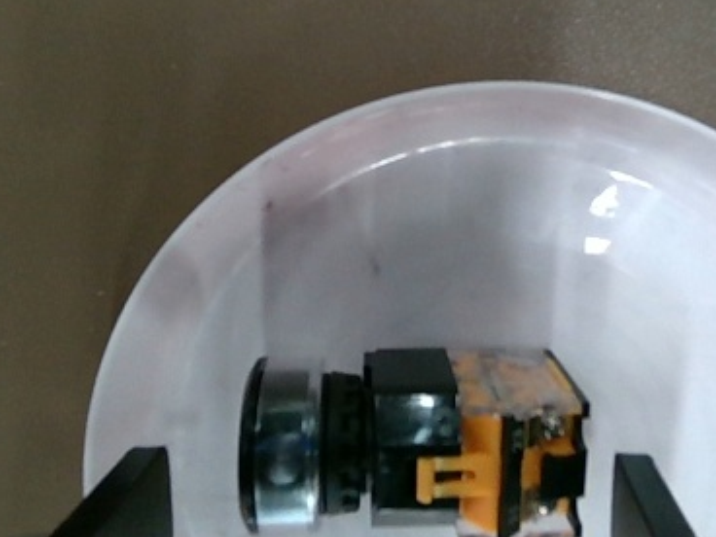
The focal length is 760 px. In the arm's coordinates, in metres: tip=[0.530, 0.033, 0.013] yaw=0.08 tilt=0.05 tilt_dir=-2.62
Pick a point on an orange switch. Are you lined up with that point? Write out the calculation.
Orange switch: pixel (415, 442)
Spot straight below the gripper: (398, 471)
Error right in the image ~ 0.005 m
Error up in the image ~ 0.015 m
Image right, in the arm's axes = (cos(yaw), sin(yaw)) = (cos(0.08), sin(0.08)) = (0.997, 0.080)
Image up, in the arm's axes = (-sin(yaw), cos(yaw)) = (-0.080, 0.997)
Move = error right * image right + error up * image up = 0.005 * (0.997, 0.080) + 0.015 * (-0.080, 0.997) = (0.004, 0.015) m
New position = tip + move = (0.530, 0.033) + (0.004, 0.015) = (0.534, 0.048) m
Length of the move = sqrt(0.004**2 + 0.015**2) = 0.016 m
Lined up (within 0.02 m)? 0.016 < 0.02, so yes
